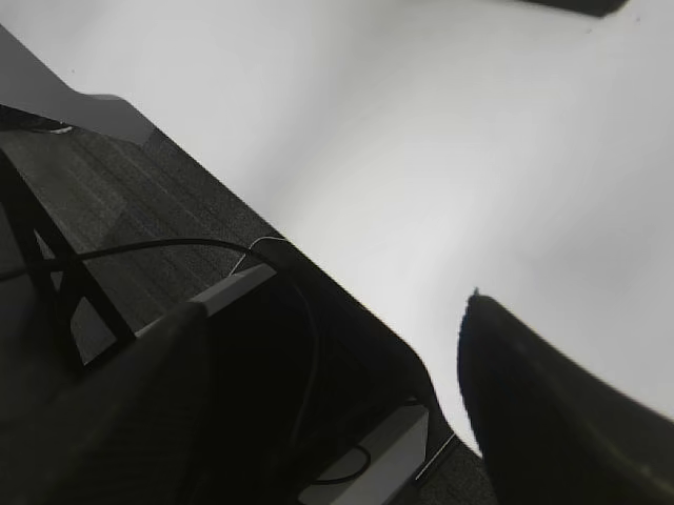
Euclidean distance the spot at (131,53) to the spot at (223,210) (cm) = 86.5
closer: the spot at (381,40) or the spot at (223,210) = spot at (381,40)
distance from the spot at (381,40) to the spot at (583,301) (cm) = 21.2
